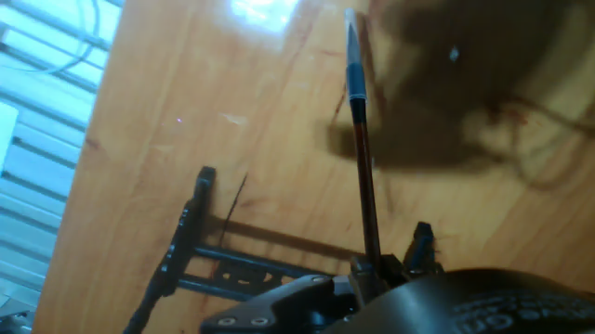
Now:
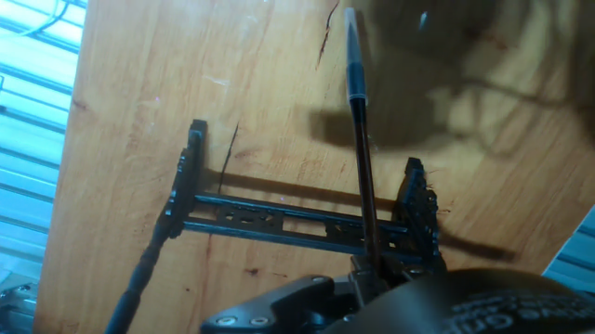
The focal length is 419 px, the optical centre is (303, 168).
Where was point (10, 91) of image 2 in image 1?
[27, 124]
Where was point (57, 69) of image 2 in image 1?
[74, 107]
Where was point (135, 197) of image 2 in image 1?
[138, 236]
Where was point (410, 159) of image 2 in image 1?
[420, 223]
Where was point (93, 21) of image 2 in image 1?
[113, 65]
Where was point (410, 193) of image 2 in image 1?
[417, 260]
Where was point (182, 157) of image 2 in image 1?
[186, 209]
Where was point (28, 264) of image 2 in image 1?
[27, 292]
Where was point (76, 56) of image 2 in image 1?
[94, 96]
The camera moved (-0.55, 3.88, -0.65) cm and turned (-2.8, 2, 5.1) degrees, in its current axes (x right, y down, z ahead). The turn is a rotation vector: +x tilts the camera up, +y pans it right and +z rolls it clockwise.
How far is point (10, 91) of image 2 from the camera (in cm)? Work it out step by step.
Same point in image 1: (27, 124)
Lens distortion: small
Without the rotation = (27, 124) rotated by (2.8, -2, -5.1) degrees = (0, 128)
Disparity in y = 128 − 91 = 37 px
Pixels from centre = 128 − 168 = -40 px
Depth = (focal length × move down − pixels from centre × move ahead) ÷ disparity = (419 × 3.88 − (-40) × (-0.65)) ÷ 37 = (1625.72 − 26) ÷ 37 = 1599.72 ÷ 37 = 43.2 cm
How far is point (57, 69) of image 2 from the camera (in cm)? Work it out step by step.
Same point in image 1: (74, 107)
Lens distortion: small
Without the rotation = (74, 107) rotated by (2.8, -2, -5.1) degrees = (47, 106)
Disparity in y = 106 − 69 = 37 px
Pixels from centre = 106 − 168 = -62 px
Depth = (focal length × move down − pixels from centre × move ahead) ÷ disparity = (419 × 3.88 − (-62) × (-0.65)) ÷ 37 = (1625.72 − 40.3) ÷ 37 = 1585.42 ÷ 37 = 42.8 cm
